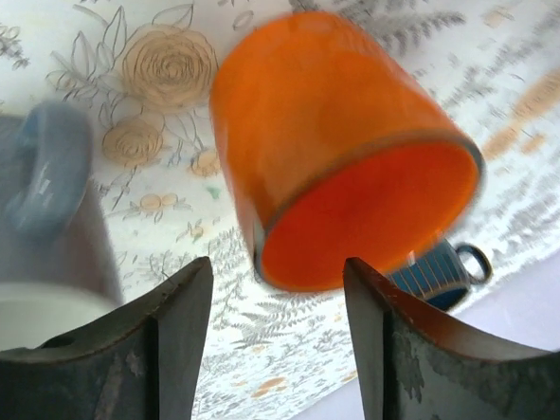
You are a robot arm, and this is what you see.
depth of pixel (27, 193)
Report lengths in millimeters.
About 109 mm.

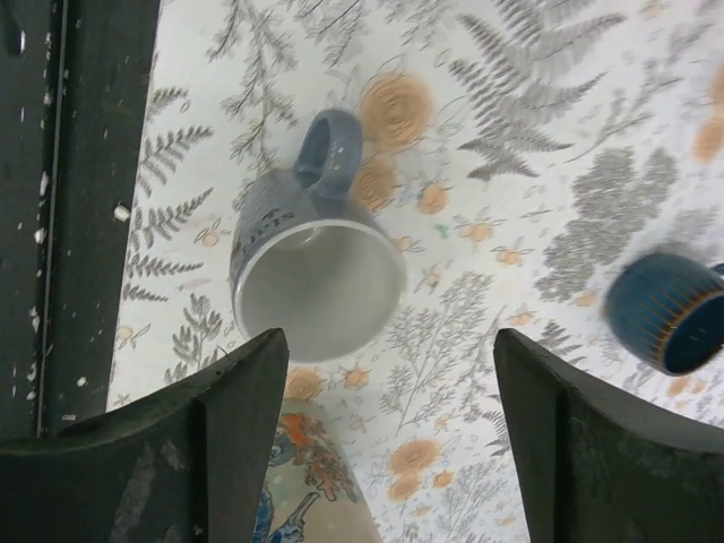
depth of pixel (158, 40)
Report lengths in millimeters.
About 210 mm.

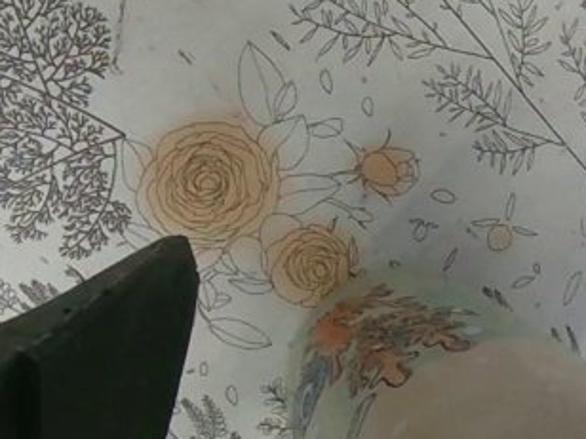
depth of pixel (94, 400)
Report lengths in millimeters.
About 109 mm.

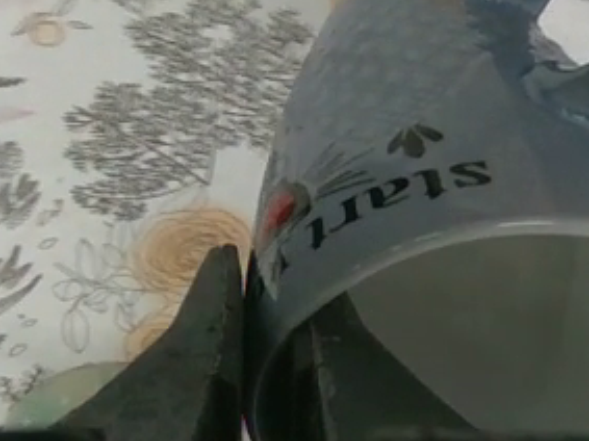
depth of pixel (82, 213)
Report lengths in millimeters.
About 270 mm.

